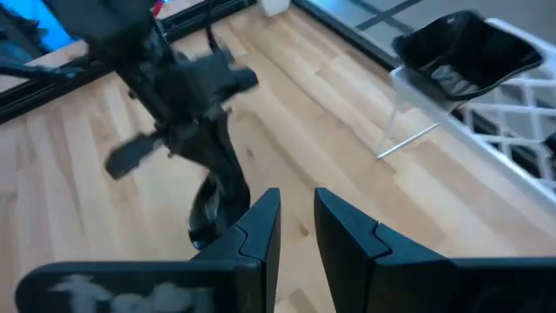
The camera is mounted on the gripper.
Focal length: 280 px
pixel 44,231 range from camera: 41cm
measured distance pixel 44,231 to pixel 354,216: 50cm
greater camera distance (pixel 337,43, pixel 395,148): pixel 337,43
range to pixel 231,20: 64cm
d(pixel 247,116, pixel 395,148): 24cm
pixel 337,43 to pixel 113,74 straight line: 47cm
